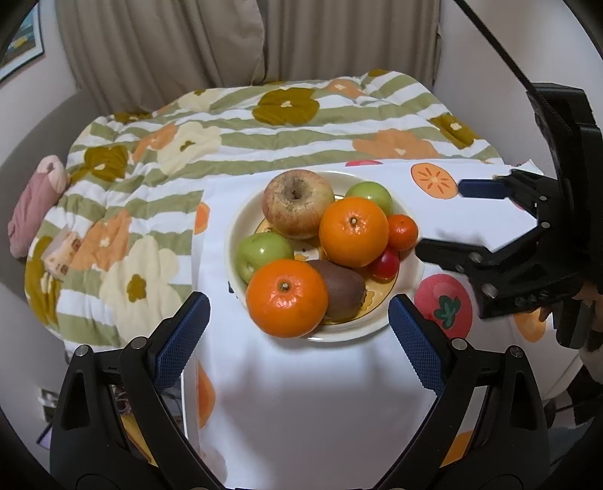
far object the small mandarin @ x=402, y=231 vs the spot at pixel x=404, y=126	The spot at pixel x=404, y=126
the brown kiwi distance to camera	17.8 centimetres
the cloth @ x=302, y=396 distance from lens	16.0 centimetres
reddish apple position in the image	x=298, y=203
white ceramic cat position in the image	Not in this picture
